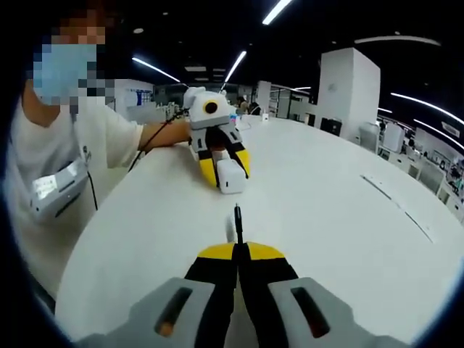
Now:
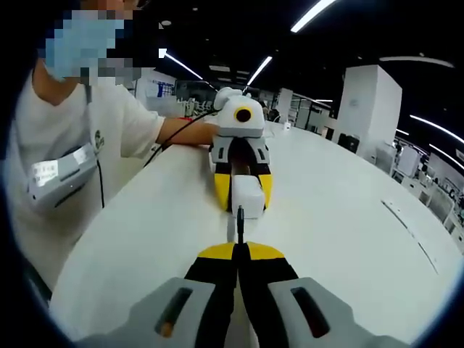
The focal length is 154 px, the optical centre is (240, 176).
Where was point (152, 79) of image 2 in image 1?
[130, 88]
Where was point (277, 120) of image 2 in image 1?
[256, 113]
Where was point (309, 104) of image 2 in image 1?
[289, 93]
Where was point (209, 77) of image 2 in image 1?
[187, 79]
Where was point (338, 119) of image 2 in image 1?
[318, 105]
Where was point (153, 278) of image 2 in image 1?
[139, 257]
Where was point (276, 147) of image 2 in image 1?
[255, 137]
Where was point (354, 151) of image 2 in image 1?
[337, 133]
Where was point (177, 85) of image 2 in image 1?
[156, 90]
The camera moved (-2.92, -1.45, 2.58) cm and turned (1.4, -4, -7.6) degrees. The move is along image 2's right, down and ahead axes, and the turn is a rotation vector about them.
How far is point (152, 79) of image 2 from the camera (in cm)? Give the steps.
Match in image 1: (130, 88)
Lens distortion: too large to triangulate
Depth ≈ 413.0 cm
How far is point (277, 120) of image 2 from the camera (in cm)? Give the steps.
Match in image 1: (256, 113)
Lens distortion: too large to triangulate
Depth ≈ 467.0 cm
